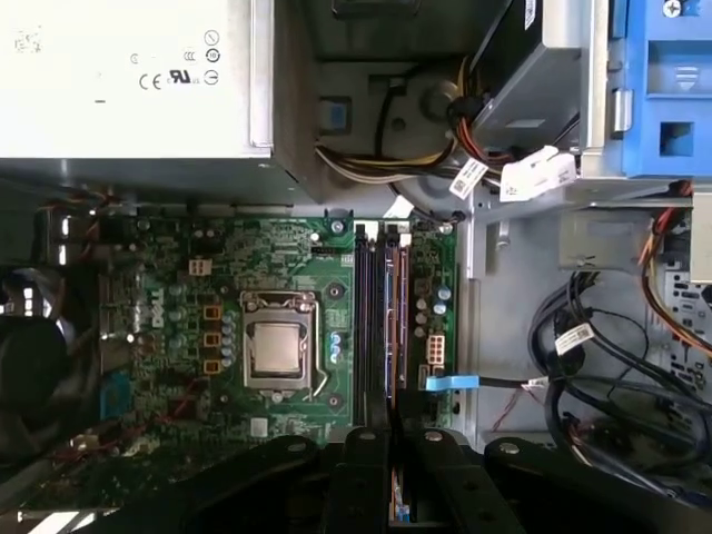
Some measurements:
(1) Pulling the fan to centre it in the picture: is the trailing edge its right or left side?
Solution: Left
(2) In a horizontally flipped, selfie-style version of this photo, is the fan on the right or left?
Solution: Right
